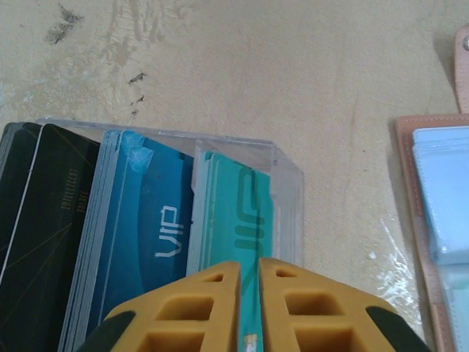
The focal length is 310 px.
Ignoring sideways offset, the unfolded card holder located at (451, 200) is ahead of the fingertips along the approach axis by 64 mm.
The lateral correction needed for the unfolded card holder located at (451, 200) is to the right.
The z-distance from the camera to the teal card located at (231, 209) is 134 mm.
Taken left-right from the claw, the teal card located at (231, 209) is located 7 mm left.
